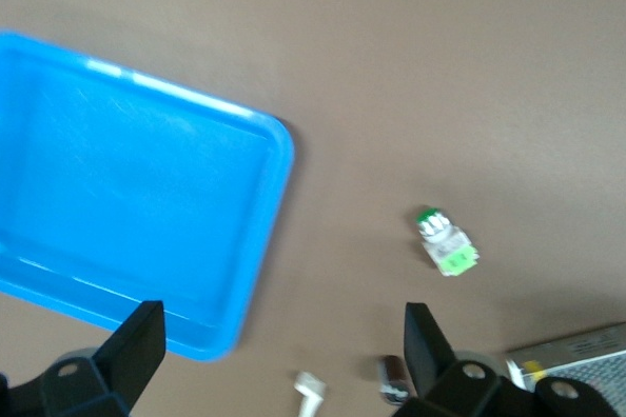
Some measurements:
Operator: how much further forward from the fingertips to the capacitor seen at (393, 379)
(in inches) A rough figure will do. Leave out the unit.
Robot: 9
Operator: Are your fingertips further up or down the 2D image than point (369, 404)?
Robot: up
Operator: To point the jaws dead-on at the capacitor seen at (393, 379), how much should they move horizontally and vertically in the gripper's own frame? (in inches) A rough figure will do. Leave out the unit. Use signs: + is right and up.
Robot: [+4, -6]
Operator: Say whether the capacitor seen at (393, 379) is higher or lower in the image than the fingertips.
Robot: lower
